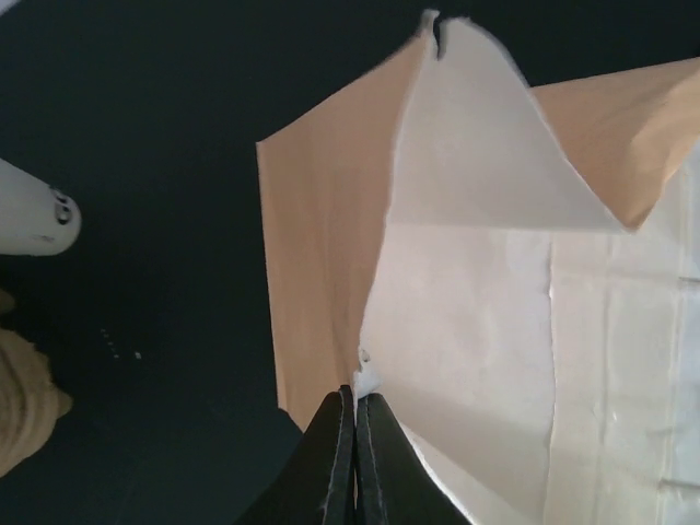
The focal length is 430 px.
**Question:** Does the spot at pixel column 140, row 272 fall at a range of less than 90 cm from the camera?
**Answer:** Yes

